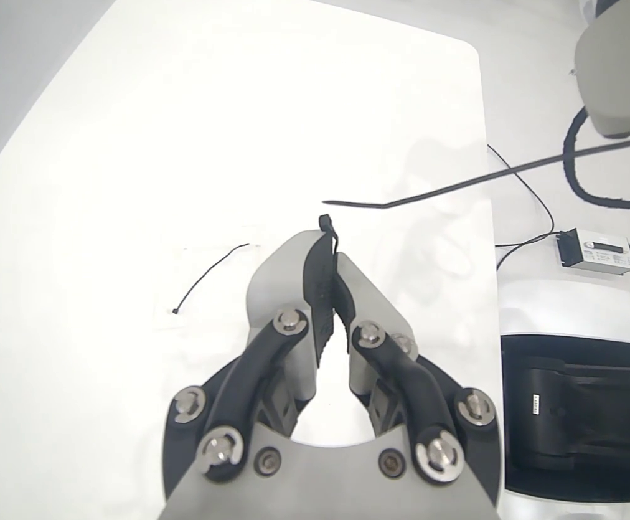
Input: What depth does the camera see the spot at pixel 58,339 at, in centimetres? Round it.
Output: About 27 centimetres
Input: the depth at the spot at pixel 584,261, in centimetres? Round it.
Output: About 99 centimetres
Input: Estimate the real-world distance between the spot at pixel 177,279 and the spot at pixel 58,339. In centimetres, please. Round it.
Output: About 11 centimetres
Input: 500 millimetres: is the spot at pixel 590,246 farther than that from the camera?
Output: Yes
